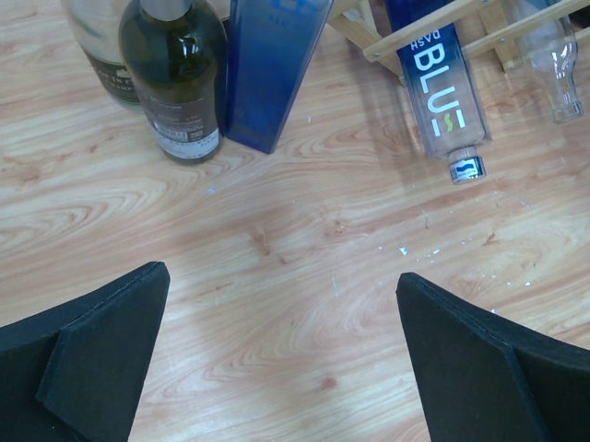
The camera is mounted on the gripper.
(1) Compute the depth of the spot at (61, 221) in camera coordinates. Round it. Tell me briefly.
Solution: 41 cm from the camera.
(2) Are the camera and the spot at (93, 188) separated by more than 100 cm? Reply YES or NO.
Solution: NO
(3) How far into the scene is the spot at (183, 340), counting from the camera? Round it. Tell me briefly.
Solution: Roughly 41 cm from the viewpoint.
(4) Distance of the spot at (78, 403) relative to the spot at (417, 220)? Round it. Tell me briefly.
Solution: Straight line: 44 cm.
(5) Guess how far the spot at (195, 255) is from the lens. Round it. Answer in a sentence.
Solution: The depth is 43 cm.
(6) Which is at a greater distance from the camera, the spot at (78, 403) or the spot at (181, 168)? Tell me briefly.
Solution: Probably the spot at (181, 168).
